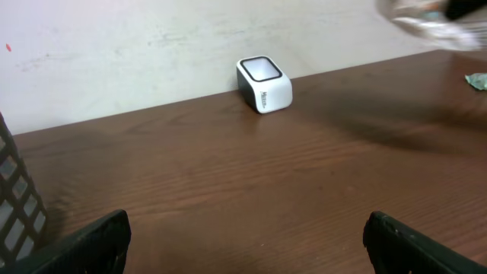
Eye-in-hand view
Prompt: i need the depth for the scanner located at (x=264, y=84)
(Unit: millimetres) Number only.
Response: 495

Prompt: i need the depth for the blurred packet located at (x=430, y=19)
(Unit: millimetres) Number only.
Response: 242

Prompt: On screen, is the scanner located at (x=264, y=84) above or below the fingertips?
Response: above

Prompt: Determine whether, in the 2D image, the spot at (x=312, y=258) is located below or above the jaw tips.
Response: below

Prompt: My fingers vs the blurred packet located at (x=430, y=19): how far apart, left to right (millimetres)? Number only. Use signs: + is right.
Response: 183

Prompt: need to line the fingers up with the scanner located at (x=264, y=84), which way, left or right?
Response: right

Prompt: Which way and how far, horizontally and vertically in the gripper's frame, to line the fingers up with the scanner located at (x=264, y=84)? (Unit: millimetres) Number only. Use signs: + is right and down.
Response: (37, 51)

